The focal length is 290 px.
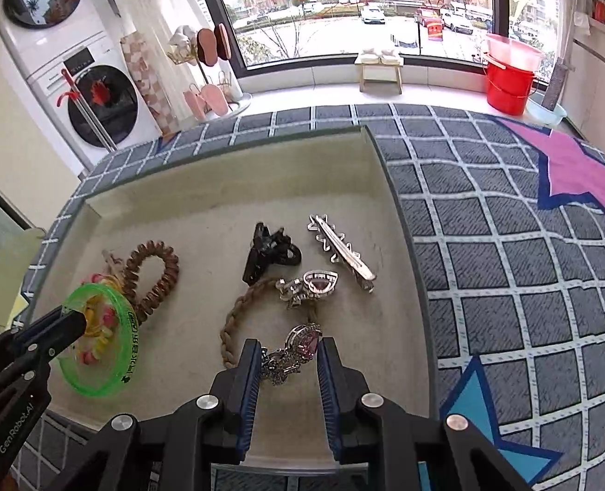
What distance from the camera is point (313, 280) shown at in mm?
153

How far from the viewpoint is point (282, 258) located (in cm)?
16.2

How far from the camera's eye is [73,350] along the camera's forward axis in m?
0.147

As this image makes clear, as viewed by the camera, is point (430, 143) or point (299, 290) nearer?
point (299, 290)

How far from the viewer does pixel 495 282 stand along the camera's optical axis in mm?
141

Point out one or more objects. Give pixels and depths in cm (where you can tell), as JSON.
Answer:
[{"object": "pink stone", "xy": [306, 342], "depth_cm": 13.5}, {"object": "brown spiral hair tie", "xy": [155, 275]}, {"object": "tray", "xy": [202, 201], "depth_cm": 22.3}, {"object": "bangle", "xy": [118, 359]}, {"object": "silver hair clip", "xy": [340, 252], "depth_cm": 16.2}]

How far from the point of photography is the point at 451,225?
17.2 cm

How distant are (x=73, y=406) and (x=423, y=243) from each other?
0.886ft

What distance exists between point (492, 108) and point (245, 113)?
4.844 ft

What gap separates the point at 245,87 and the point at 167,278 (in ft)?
6.414

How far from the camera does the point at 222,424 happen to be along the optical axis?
0.065 metres

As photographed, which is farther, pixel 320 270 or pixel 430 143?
pixel 430 143

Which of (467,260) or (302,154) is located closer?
(467,260)

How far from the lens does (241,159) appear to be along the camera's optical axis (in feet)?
0.700

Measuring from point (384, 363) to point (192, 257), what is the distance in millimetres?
142

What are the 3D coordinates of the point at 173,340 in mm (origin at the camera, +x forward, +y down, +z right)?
(152, 56, -78)

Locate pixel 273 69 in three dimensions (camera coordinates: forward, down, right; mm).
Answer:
(1633, -1185, -172)

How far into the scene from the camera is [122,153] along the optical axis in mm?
347
